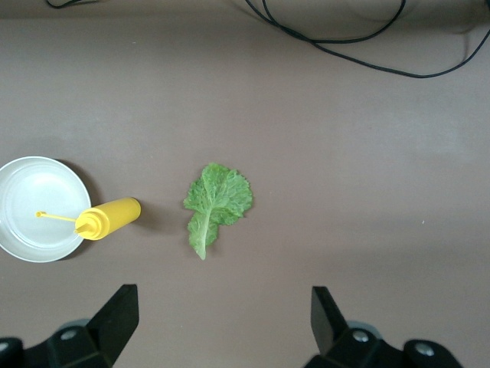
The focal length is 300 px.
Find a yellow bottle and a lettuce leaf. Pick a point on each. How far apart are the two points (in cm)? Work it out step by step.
Yellow bottle: at (109, 218), depth ≈ 43.9 cm
Lettuce leaf: at (215, 202), depth ≈ 54.5 cm
Gap across the image ≈ 14.7 cm
Depth gap = 54.5 - 43.9 = 10.6 cm
Straight-line distance = √(gap across the image² + depth gap²) = √(14.7² + 10.6²) = 18.1 cm
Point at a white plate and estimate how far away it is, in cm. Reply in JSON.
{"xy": [34, 192], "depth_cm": 56.0}
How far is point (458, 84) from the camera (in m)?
0.549
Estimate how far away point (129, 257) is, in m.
0.575
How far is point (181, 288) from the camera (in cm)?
57.8
